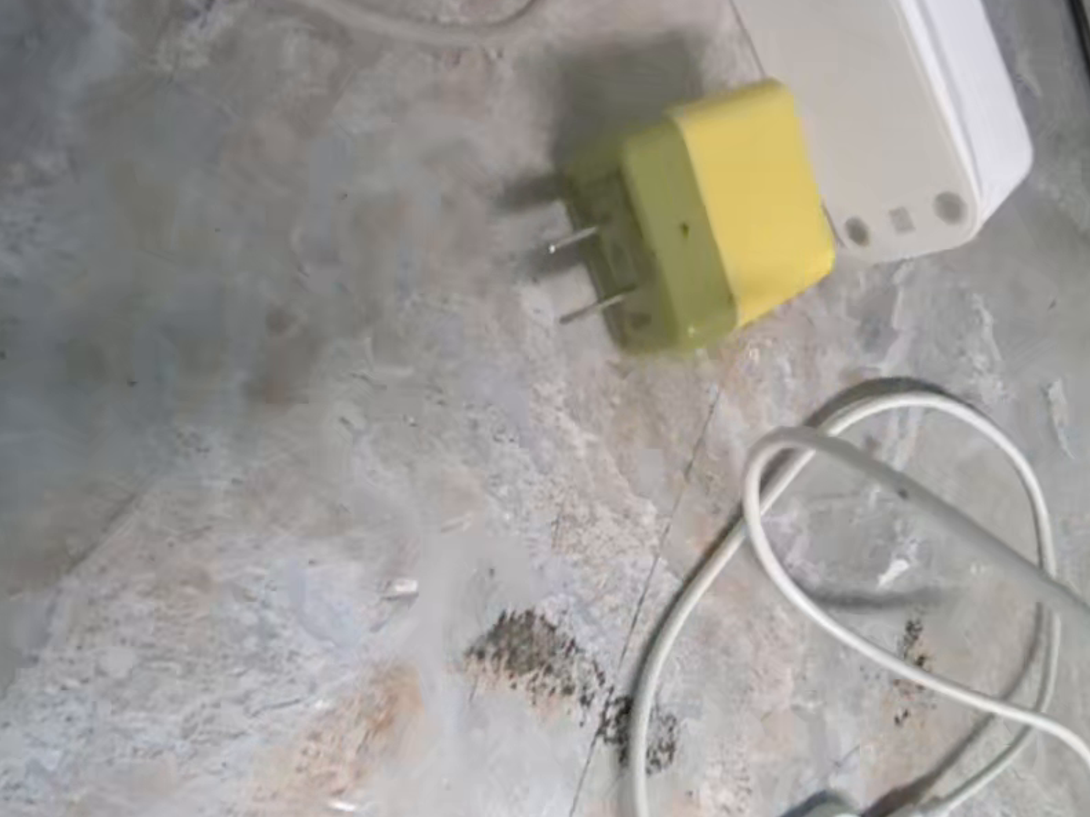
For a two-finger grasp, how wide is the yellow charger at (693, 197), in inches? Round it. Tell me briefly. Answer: To fit around the yellow charger at (693, 197), the fingers should spread 2 in.
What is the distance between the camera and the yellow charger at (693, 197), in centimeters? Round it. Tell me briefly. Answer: The distance between the lens and the yellow charger at (693, 197) is 18 cm.
